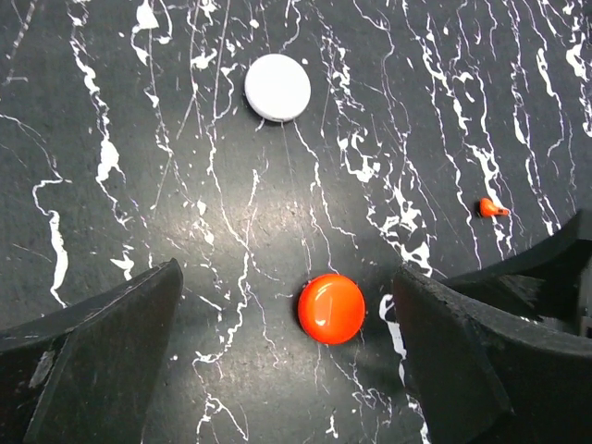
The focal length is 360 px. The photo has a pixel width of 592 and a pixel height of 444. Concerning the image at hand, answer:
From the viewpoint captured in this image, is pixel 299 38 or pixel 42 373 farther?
pixel 299 38

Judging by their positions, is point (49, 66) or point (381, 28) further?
point (381, 28)

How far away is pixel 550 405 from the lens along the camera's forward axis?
0.058 meters

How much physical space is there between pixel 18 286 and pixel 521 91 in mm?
458

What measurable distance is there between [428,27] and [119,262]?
33.6cm

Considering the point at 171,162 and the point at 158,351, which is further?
the point at 171,162

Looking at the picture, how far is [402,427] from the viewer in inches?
10.94

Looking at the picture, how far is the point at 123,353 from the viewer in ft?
0.331

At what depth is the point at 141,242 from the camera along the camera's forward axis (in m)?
0.239

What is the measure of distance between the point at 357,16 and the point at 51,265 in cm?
30.8

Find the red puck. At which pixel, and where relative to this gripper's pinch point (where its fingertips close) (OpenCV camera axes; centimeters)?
(331, 308), offset (3.1, 3.9, 9.9)

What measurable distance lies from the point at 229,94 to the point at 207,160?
0.178ft

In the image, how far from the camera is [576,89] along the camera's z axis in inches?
15.31

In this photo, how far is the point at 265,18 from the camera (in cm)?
28.8

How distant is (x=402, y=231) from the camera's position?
30.0 cm

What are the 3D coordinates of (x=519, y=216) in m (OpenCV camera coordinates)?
(0.218, -0.007, 0.341)

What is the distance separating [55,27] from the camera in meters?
0.240

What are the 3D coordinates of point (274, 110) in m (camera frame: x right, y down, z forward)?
(-0.011, -0.083, 0.266)
